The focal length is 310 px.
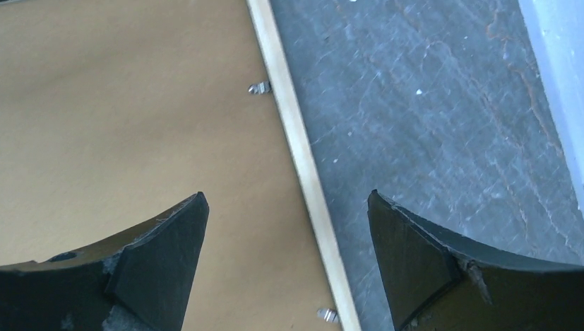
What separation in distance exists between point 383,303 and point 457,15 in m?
0.268

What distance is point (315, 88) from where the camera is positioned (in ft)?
0.828

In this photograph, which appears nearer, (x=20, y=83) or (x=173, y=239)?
(x=173, y=239)

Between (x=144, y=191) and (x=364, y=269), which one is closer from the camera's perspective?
(x=144, y=191)

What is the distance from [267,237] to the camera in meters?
0.249

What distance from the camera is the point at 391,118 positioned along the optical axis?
0.267 metres

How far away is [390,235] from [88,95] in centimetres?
22.2

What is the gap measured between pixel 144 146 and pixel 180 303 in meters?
0.148

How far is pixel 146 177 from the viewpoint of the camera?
0.746 feet

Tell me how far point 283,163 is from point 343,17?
0.130 metres

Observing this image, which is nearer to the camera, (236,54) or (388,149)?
(236,54)

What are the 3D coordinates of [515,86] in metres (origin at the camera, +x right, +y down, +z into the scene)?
(0.212, -0.075, 0.287)

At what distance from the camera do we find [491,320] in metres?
0.061

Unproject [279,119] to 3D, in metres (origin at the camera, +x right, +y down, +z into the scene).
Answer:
(-0.010, -0.037, 0.243)

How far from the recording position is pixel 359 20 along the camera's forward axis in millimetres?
254

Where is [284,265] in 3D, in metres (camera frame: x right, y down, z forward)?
(-0.006, 0.083, 0.254)

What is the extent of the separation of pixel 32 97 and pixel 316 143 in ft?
0.683

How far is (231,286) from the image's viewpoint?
0.809ft

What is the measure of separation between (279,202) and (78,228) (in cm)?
14.9

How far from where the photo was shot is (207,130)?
9.20 inches

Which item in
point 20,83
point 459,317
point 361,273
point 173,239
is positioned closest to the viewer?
point 459,317

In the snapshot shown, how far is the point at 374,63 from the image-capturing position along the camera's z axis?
0.260 meters

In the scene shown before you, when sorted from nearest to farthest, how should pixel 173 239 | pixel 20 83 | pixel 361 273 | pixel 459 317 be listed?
pixel 459 317 < pixel 173 239 < pixel 20 83 < pixel 361 273
